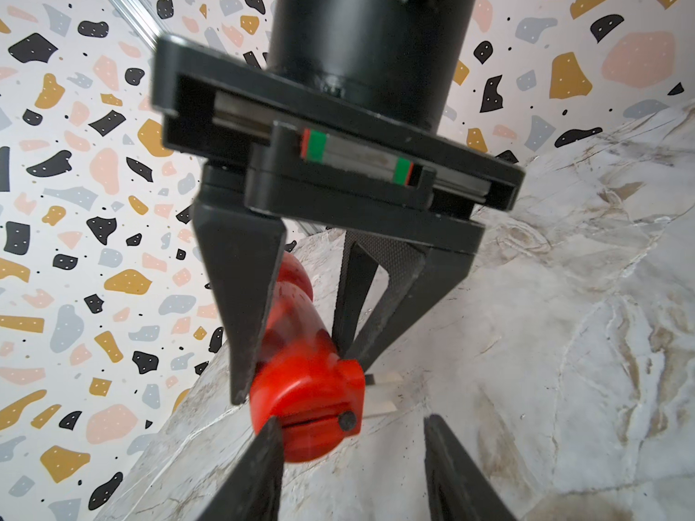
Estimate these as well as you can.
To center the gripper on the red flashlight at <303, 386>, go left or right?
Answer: Left
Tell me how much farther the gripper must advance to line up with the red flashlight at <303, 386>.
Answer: 0.6 cm
